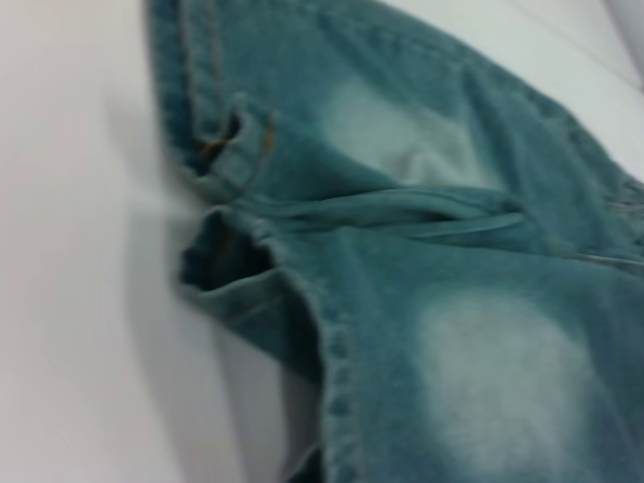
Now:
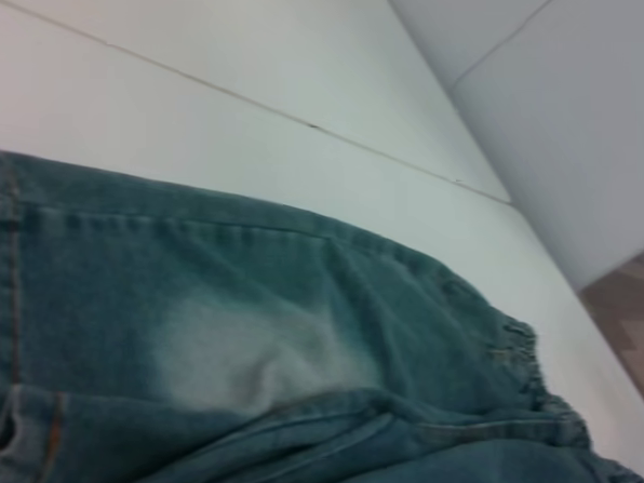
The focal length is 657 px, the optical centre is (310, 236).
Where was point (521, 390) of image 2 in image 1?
[635, 242]
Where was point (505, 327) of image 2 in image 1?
[625, 184]
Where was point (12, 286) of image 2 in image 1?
[210, 36]
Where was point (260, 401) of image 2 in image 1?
[411, 178]
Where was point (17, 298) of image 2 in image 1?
[216, 46]
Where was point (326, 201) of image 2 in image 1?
[463, 36]
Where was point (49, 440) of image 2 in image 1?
[265, 140]
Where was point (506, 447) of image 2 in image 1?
[620, 276]
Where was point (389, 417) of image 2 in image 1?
[521, 217]
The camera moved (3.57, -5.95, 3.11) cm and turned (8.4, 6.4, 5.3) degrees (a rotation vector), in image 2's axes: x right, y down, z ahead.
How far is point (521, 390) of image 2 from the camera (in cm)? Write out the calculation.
Match in image 1: (635, 242)
Lens distortion: small
With the camera's turn undone = (635, 242) rotated by (-8.4, -6.4, -5.3) degrees = (554, 311)
Disparity in y = 311 - 390 = -79 px
Pixels from centre = 311 - 236 = 75 px
Depth = (focal length × move down - pixels from centre × move ahead) / disparity = (657 × (-5.95) - 75 × 3.11) / (-79) = (-3909.15 - 233.25) / (-79) = -4142.4 / (-79) = 52.4 cm
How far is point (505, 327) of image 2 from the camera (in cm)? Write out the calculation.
Match in image 1: (625, 184)
Lens distortion: small
With the camera's turn undone = (625, 184) rotated by (-8.4, -6.4, -5.3) degrees = (537, 256)
Disparity in y = 256 - 327 = -71 px
Pixels from centre = 256 - 236 = 20 px
Depth = (focal length × move down - pixels from centre × move ahead) / disparity = (657 × (-5.95) - 20 × 3.11) / (-71) = (-3909.15 - 62.2) / (-71) = -3971.35 / (-71) = 55.9 cm
